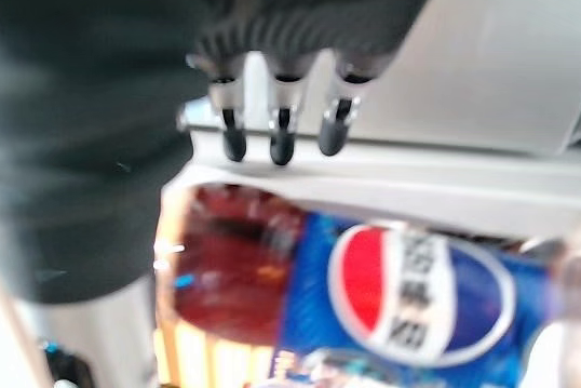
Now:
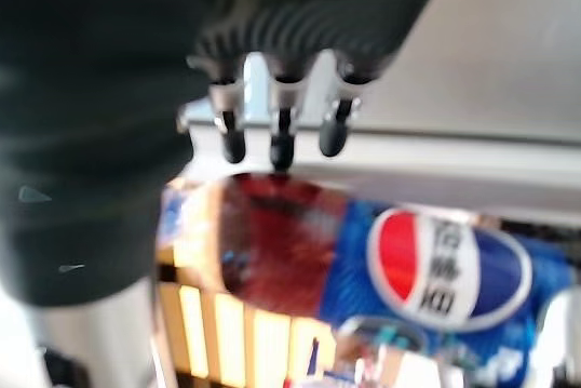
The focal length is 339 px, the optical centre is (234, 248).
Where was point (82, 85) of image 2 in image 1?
on the gripper
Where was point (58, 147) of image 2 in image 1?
on the gripper
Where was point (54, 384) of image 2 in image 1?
on the gripper
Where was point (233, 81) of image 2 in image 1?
on the gripper
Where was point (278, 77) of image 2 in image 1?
on the gripper
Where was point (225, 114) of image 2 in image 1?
on the gripper
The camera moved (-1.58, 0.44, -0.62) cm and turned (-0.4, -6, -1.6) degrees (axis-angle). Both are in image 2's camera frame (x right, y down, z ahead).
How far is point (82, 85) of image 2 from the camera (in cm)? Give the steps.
In image 1: it moves with the camera, so can't triangulate
Depth ≈ 4.5 cm
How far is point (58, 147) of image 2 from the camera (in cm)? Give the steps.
In image 1: it moves with the camera, so can't triangulate
Depth ≈ 4.8 cm
